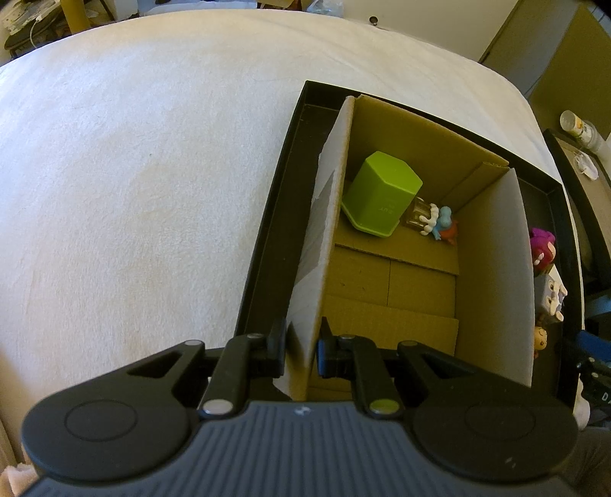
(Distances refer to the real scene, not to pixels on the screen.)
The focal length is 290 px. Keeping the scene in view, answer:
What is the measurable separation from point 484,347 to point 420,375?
0.163 meters

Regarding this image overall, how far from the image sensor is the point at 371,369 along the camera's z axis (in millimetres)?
76

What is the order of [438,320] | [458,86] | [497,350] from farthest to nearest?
1. [458,86]
2. [438,320]
3. [497,350]

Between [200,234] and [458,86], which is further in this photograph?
[458,86]

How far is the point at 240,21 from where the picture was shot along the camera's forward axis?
363 millimetres

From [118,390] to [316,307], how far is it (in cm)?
8.8

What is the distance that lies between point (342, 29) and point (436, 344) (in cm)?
50.5

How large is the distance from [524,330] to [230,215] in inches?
10.03

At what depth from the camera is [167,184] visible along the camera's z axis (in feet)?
0.829

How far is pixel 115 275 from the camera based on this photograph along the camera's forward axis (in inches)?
8.58

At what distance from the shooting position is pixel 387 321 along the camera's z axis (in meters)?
0.225

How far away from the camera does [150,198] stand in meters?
0.246

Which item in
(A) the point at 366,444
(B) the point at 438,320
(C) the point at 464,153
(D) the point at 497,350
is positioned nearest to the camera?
(A) the point at 366,444

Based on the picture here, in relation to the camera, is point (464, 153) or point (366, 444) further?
point (464, 153)

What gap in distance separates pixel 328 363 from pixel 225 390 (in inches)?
1.61

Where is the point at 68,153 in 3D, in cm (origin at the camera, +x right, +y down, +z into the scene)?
(-29.6, -13.0, 25.3)

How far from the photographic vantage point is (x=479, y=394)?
0.189 ft

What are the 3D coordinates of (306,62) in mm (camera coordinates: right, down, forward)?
(6, -276, 338)

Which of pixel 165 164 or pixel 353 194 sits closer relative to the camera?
pixel 353 194

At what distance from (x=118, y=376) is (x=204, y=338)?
155 mm

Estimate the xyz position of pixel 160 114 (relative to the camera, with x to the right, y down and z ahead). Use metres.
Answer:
(-0.169, -0.171, 0.282)

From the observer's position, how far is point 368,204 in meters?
0.217

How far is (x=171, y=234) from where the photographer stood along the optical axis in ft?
0.778
